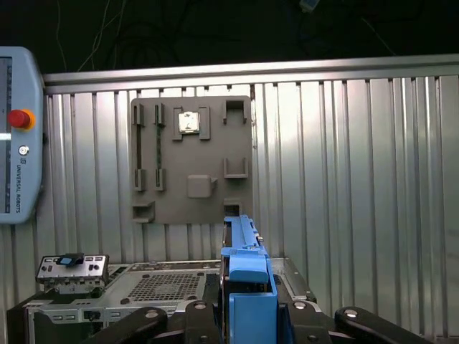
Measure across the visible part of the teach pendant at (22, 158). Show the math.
Physical size: about 29.0 cm
Opposite edges: (22, 47), (22, 223)
Size in pixels = 223 - 47 = 176 px
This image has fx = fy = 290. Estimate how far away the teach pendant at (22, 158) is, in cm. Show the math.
Depth = focal length * physical size / size in pixels = 290 * 29.0 / 176 = 47.8 cm
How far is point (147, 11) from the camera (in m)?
1.303
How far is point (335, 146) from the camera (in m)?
0.488
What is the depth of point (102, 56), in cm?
131.9
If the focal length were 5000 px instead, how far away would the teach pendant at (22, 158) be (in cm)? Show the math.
Depth = focal length * physical size / size in pixels = 5000 * 29.0 / 176 = 823.9 cm
